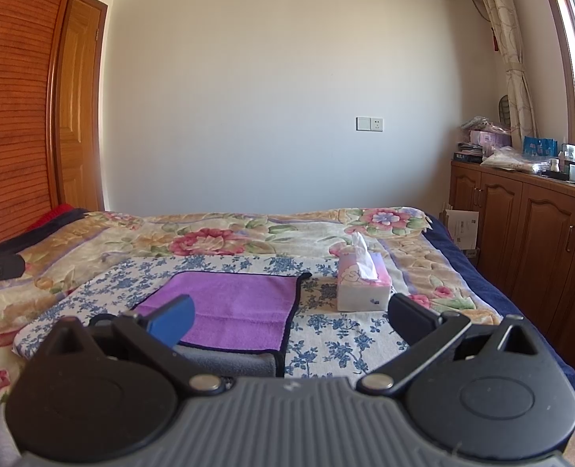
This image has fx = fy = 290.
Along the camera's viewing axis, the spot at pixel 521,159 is 1094mm out.
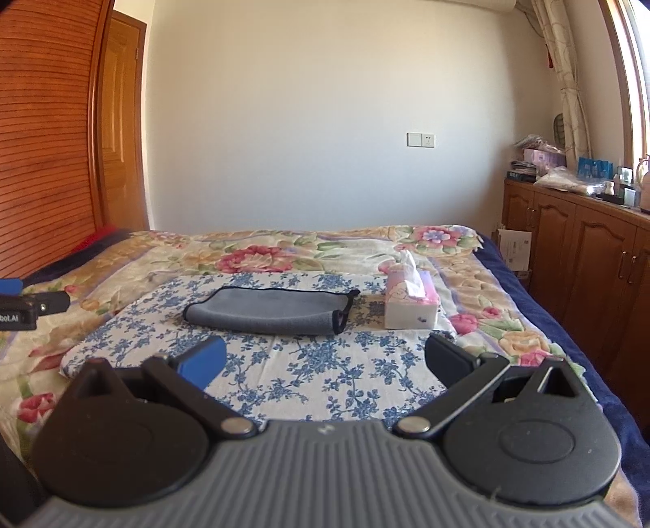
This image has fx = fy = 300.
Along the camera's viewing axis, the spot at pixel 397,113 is 1638mm out.
